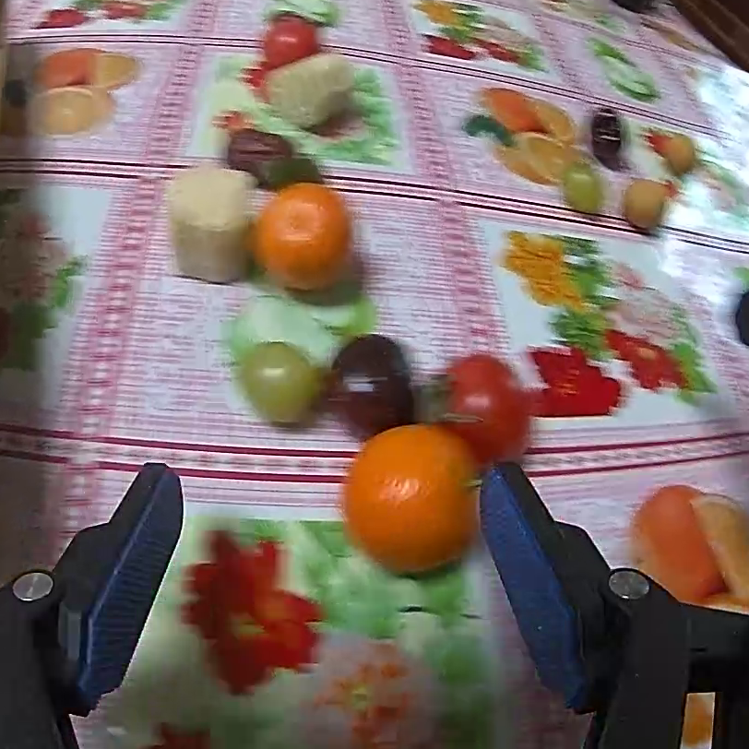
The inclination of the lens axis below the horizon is 57 deg.
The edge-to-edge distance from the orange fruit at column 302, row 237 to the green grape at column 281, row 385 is 27 mm.
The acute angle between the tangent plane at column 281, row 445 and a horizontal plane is 0 deg.
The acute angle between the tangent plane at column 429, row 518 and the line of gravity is 55 deg.
